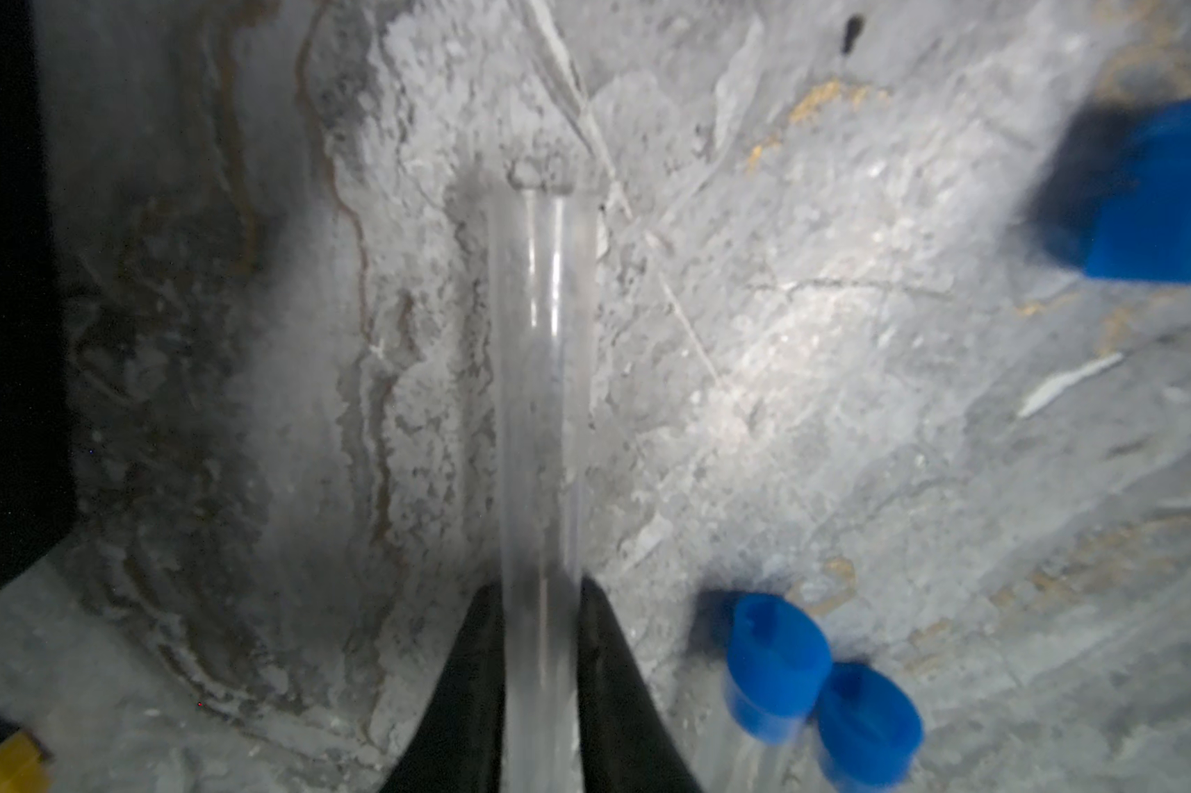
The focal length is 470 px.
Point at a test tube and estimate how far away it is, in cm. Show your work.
Location: (540, 560)
Opposite edges: (497, 491), (584, 491)
Size in pixels = 584 - 497 = 87 px
True size ≈ 1.5 cm
Distance = focal length * true size / size in pixels = 470 * 1.5 / 87 = 8.1 cm
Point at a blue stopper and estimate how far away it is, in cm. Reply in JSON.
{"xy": [870, 725], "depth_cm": 8.7}
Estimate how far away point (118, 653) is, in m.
0.10
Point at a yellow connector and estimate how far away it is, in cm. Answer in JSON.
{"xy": [17, 768], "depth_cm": 11.2}
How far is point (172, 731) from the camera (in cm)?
11.3
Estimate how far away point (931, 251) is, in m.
0.07
